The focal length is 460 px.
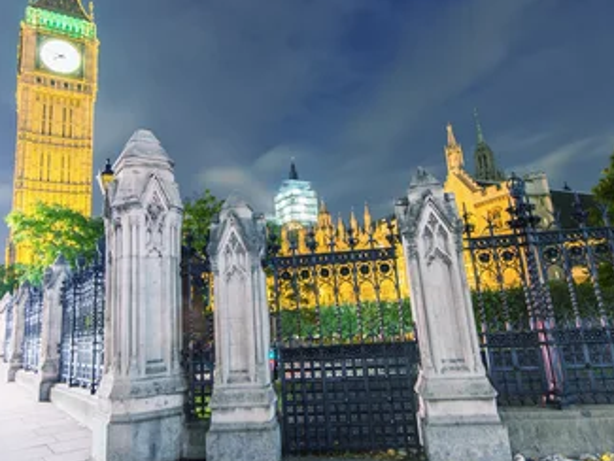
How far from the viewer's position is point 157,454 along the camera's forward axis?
6.09 metres

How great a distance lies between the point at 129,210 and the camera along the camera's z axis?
260 inches

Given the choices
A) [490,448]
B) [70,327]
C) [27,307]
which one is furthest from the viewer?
[27,307]

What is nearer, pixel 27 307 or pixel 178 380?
pixel 178 380

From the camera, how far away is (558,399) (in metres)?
6.56

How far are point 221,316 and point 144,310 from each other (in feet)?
3.66

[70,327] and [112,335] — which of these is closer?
[112,335]

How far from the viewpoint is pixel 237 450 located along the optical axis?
609cm

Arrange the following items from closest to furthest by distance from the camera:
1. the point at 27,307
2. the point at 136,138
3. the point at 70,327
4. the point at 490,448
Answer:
the point at 490,448 < the point at 136,138 < the point at 70,327 < the point at 27,307

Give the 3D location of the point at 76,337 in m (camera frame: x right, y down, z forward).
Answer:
(-5.38, 2.47, 10.06)

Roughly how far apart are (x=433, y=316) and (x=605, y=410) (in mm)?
2350

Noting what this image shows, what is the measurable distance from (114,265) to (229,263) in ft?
5.67

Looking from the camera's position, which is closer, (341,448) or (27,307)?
(341,448)

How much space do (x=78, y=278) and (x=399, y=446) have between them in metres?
7.74

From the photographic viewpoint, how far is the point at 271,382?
655 cm

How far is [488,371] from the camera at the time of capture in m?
7.04

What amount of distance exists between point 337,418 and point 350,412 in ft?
0.68

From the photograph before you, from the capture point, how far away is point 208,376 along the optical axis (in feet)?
22.8

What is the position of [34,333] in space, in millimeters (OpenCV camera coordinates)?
(-9111, 3428, 14307)

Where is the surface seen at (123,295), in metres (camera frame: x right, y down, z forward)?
(-2.69, 0.95, 6.36)

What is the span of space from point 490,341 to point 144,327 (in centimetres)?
495

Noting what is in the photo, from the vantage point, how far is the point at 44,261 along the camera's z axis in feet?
104

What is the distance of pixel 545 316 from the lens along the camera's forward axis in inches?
276
